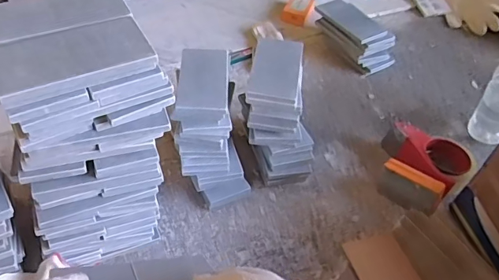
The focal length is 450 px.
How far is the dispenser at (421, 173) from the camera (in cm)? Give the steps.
Endpoints: (381, 141), (470, 176)
Actual size ≈ 16.7 cm
Size in the image = √((470 - 381)² + (176 - 141)²) = 96 px
Depth = focal length · actual size / size in the image = 450 · 16.7 / 96 = 78.3 cm
